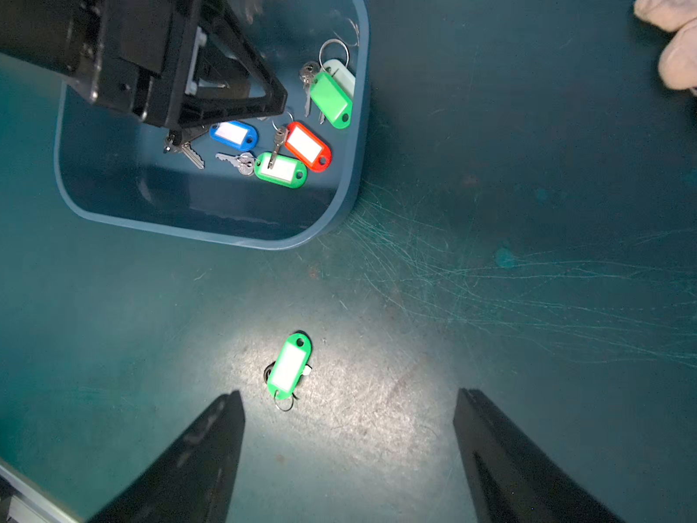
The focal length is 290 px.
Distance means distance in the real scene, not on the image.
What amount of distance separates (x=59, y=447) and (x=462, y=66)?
50.9 centimetres

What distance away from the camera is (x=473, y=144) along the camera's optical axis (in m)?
0.211

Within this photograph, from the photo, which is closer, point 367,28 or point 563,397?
point 367,28

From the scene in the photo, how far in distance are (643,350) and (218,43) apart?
0.314 meters

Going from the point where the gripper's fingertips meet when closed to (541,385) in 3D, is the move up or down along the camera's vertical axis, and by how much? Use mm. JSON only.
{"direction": "down", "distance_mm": 28}

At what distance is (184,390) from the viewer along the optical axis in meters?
0.269

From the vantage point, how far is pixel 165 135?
275 mm

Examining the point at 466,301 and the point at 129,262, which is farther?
the point at 129,262

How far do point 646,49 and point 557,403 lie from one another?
0.219 meters

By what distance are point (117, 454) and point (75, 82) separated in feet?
1.028

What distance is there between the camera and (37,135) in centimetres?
32.4

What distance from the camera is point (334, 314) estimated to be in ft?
0.771

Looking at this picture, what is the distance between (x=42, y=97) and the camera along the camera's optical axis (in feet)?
1.062

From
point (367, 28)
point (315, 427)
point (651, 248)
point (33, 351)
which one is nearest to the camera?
point (367, 28)

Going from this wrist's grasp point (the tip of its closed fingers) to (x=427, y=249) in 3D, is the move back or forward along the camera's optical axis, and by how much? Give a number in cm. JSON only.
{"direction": "forward", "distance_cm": 12.2}

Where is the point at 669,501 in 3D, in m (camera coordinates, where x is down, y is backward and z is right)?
(0.133, -0.184, 0.191)

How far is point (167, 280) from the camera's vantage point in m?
0.276

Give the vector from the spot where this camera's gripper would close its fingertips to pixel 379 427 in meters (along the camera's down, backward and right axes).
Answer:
(0.069, -0.130, 0.021)

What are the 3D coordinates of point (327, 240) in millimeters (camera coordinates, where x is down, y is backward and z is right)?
(-17, -237, -17)

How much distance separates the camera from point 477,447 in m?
0.090

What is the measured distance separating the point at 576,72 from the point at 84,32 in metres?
0.280

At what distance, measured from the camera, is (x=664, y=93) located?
7.22 inches

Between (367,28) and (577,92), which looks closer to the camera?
(367,28)

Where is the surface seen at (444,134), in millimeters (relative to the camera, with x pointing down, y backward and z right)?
(-87, -215, 71)

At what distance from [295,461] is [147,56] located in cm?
26.8

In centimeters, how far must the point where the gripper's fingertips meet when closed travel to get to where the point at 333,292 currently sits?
14.3

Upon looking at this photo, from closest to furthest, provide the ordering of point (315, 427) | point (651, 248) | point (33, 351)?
point (651, 248), point (315, 427), point (33, 351)
